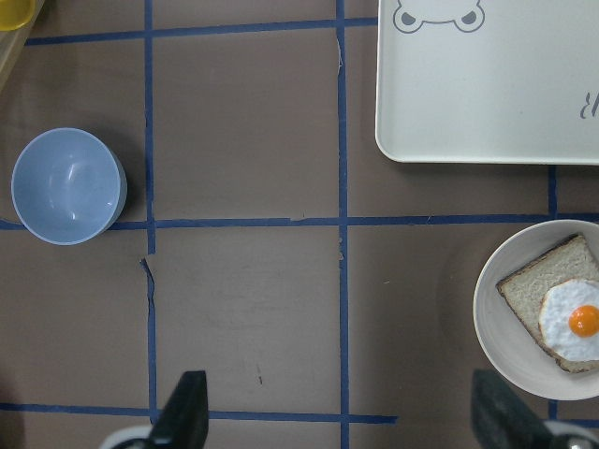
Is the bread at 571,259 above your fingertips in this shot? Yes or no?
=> yes
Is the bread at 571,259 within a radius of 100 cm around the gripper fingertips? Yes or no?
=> yes
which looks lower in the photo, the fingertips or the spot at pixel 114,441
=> the spot at pixel 114,441
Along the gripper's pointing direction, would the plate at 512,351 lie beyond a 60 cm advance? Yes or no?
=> no
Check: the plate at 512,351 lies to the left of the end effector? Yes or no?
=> no
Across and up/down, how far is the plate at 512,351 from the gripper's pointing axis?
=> 22.8 cm right, 12.5 cm down
